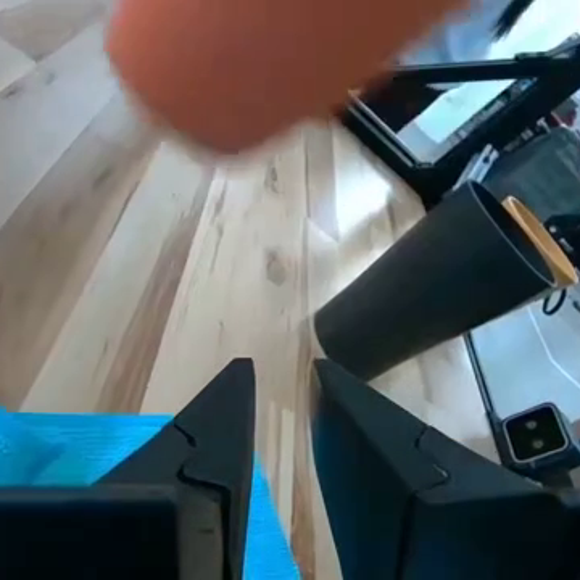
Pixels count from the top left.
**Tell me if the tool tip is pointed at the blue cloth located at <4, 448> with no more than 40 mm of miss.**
No.

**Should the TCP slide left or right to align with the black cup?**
Right.

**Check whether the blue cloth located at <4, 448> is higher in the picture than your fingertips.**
No.

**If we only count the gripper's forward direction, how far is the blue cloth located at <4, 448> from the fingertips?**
37 mm.

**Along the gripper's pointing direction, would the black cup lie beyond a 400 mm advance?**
No.

